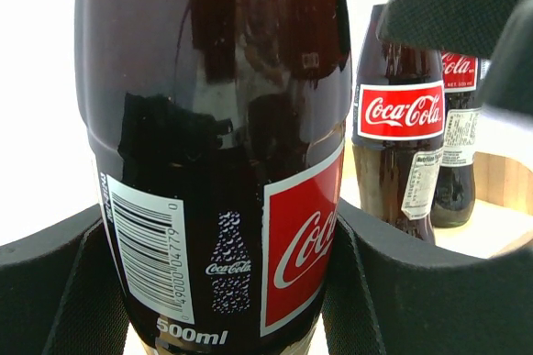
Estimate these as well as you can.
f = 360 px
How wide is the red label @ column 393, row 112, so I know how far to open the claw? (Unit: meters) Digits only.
0.034
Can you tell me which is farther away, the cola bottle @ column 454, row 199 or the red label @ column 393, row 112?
cola bottle
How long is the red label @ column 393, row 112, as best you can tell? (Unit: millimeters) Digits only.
53
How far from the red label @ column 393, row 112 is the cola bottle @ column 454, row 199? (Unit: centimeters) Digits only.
14.9
